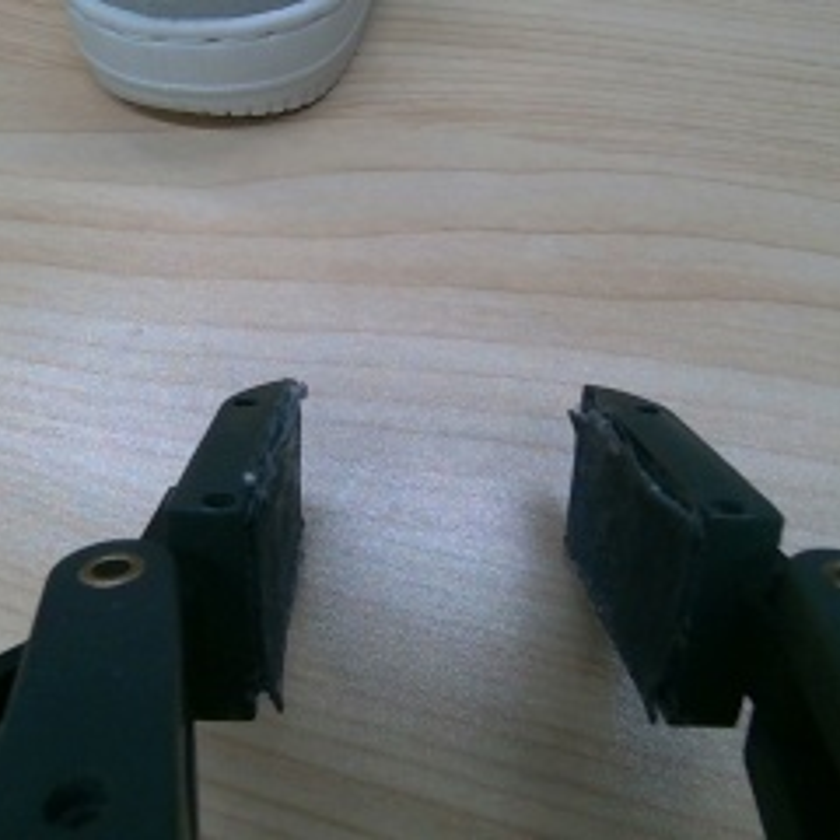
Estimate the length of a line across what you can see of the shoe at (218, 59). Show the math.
Physical size ~ 5.2 cm
Opposite edges: (85, 59), (351, 59)
Size in pixels = 351 - 85 = 266 px
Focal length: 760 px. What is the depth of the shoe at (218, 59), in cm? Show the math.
Distance = focal length * physical size / size in pixels = 760 * 5.2 / 266 = 14.9 cm
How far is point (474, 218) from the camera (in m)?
0.141
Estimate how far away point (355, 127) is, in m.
0.153
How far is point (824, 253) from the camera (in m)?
0.138
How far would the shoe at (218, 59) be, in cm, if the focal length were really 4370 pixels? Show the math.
Distance = focal length * physical size / size in pixels = 4370 * 5.2 / 266 = 85.4 cm
